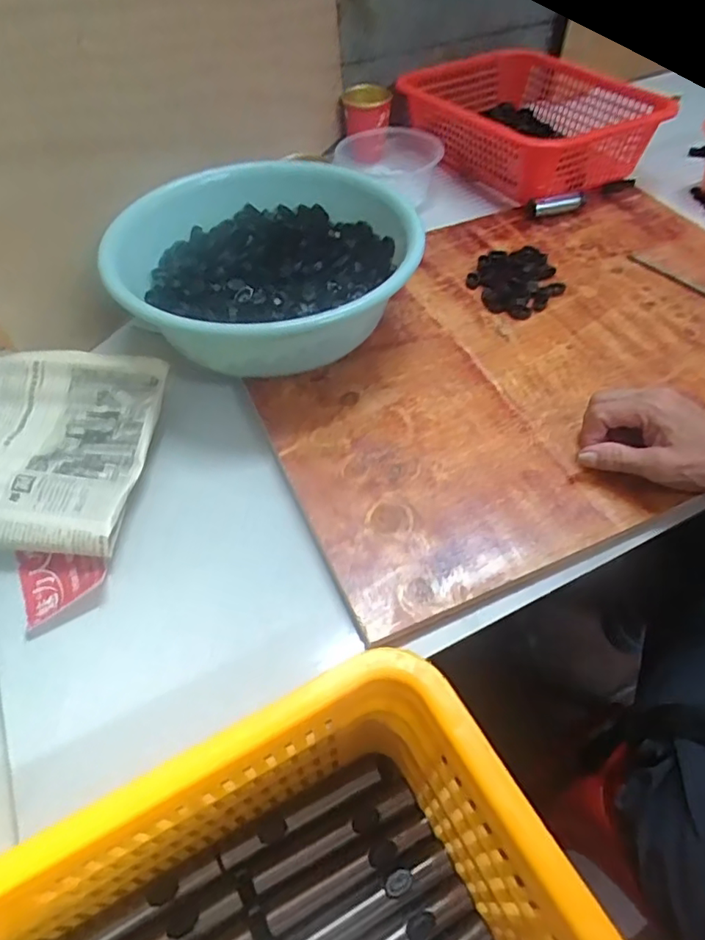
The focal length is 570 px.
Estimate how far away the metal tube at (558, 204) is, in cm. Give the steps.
Endpoints: (531, 210), (584, 201)
Physical span ≈ 7.2 cm
Span in pixels = √((584 - 531)² + (210 - 201)²) = 54 px
Distance = focal length × physical span / span in pixels = 570 × 7.2 / 54 = 76.0 cm
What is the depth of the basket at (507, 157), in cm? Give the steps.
Endpoints: (395, 80), (638, 163)
Physical span ≈ 38.0 cm
Span in pixels = √((638 - 395)² + (163 - 80)²) = 257 px
Distance = focal length × physical span / span in pixels = 570 × 38.0 / 257 = 84.3 cm
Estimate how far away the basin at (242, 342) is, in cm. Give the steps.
Endpoints: (98, 259), (422, 259)
Physical span ≈ 33.3 cm
Span in pixels = 422 - 98 = 324 px
Distance = focal length × physical span / span in pixels = 570 × 33.3 / 324 = 58.6 cm
